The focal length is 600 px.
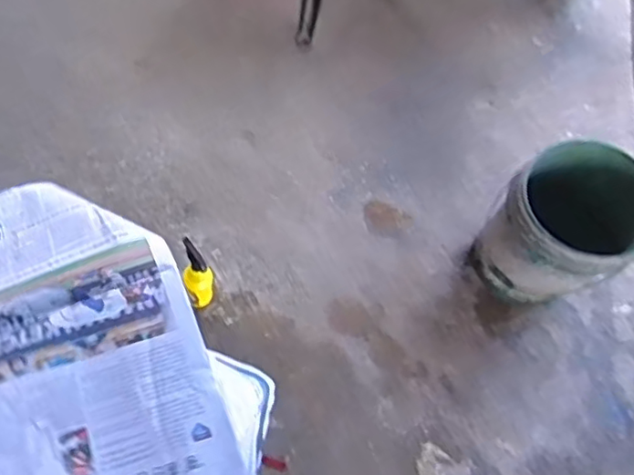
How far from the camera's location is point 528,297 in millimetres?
1753

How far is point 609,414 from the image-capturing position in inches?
66.61

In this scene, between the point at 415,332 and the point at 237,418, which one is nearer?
the point at 237,418

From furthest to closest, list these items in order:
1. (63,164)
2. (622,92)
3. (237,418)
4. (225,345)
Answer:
1. (622,92)
2. (63,164)
3. (225,345)
4. (237,418)

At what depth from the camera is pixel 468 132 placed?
2.06 metres

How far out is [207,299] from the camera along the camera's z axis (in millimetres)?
1586

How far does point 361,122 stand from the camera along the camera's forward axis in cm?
202.4

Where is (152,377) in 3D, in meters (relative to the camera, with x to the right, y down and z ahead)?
(-0.168, 0.144, 0.589)

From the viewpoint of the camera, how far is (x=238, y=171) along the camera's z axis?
1849mm

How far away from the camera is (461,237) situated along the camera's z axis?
73.07 inches

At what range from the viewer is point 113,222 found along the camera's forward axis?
0.75 meters

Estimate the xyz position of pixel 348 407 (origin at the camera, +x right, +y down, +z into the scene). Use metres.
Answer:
(0.075, 0.435, 1.541)

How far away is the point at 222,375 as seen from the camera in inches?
45.54

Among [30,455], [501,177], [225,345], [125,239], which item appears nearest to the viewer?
[30,455]

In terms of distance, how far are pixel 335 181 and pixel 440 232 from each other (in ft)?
1.09

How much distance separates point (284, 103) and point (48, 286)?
1.42 metres

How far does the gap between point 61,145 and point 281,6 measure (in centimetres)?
94.9

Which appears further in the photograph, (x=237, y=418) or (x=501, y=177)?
(x=501, y=177)

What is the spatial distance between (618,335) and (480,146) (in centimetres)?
66.4

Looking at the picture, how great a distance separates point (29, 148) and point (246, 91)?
2.321ft

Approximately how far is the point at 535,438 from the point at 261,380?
0.78 m

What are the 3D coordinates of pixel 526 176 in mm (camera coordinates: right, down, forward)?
(450, -126, 1522)
